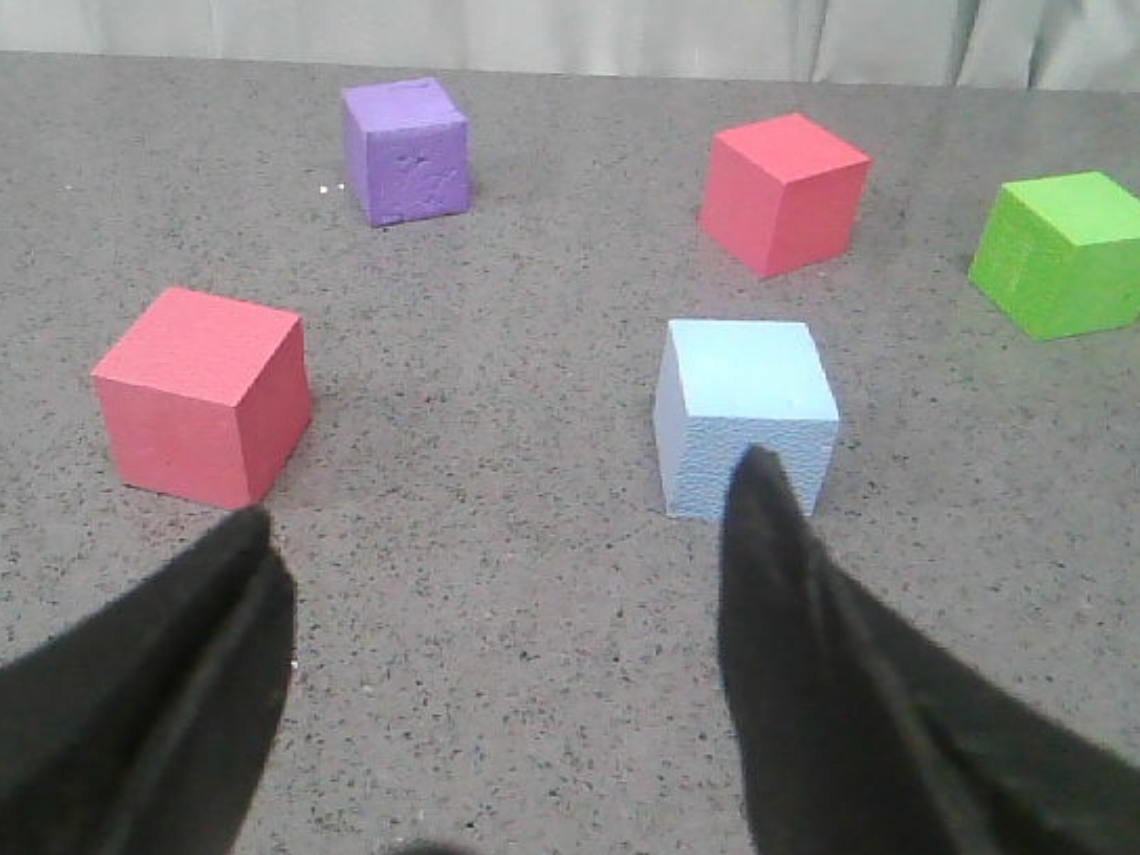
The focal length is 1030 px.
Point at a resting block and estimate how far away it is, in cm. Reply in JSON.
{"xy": [1073, 252], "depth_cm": 49.9}
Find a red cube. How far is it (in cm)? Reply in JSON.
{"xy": [784, 179], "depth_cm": 53.4}
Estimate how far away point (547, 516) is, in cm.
42.9
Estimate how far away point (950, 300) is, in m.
0.560
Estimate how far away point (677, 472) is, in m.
0.412
